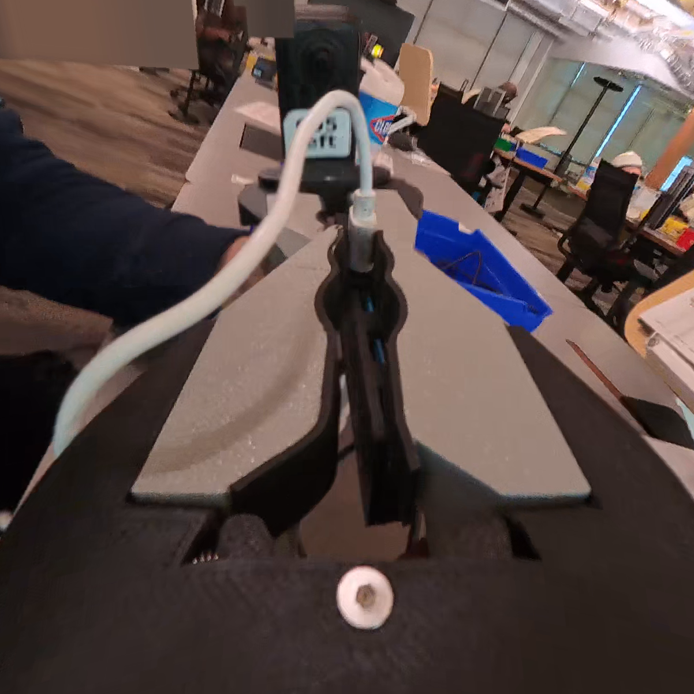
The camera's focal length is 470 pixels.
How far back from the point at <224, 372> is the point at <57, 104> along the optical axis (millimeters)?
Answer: roughly 2690 mm
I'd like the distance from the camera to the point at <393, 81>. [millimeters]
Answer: roughly 777 mm
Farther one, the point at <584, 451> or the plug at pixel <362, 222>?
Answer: the plug at pixel <362, 222>
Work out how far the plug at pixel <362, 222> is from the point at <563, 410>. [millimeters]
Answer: roughly 78 mm
